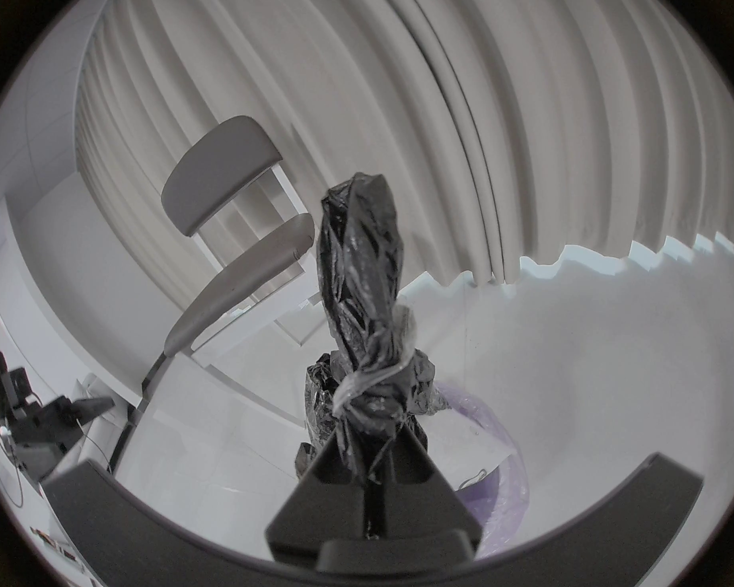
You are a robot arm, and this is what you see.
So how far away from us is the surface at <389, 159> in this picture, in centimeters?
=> I'd estimate 47.8 cm.
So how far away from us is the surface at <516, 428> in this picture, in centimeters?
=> I'd estimate 31.1 cm.
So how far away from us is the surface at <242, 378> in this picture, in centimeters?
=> I'd estimate 87.3 cm.
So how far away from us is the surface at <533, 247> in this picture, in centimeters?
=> I'd estimate 51.9 cm.
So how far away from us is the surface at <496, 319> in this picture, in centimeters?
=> I'd estimate 52.3 cm.
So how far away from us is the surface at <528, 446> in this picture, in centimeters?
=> I'd estimate 27.3 cm.
